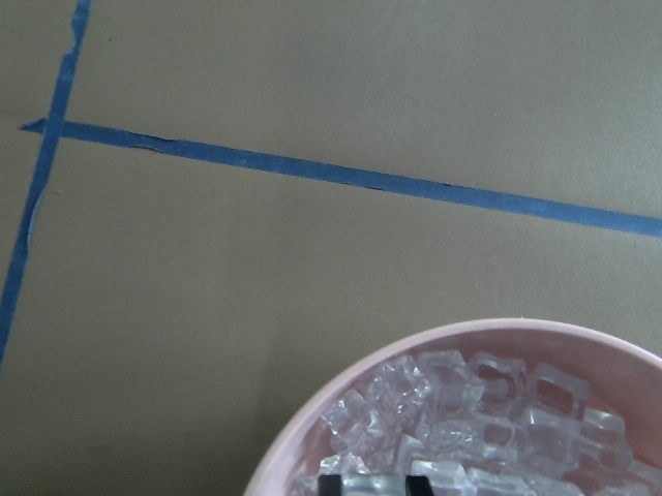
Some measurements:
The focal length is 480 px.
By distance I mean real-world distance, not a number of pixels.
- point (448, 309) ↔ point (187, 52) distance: 0.213 m
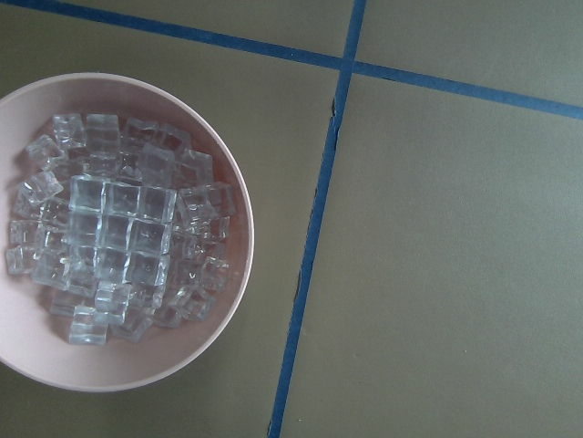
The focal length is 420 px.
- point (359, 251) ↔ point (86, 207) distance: 0.219 m
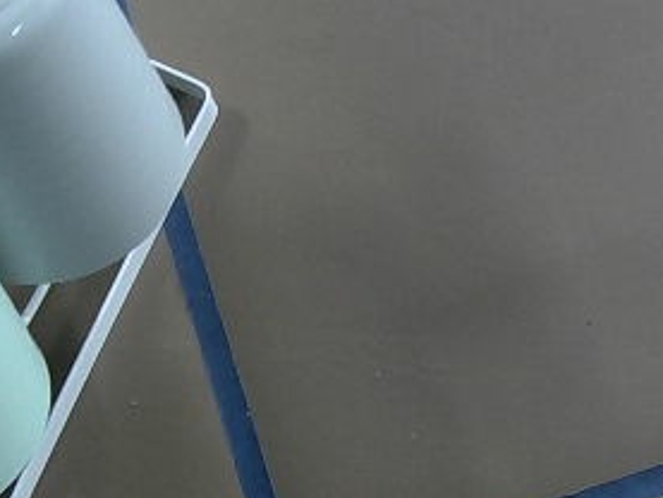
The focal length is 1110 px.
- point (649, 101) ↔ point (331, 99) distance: 0.111 m
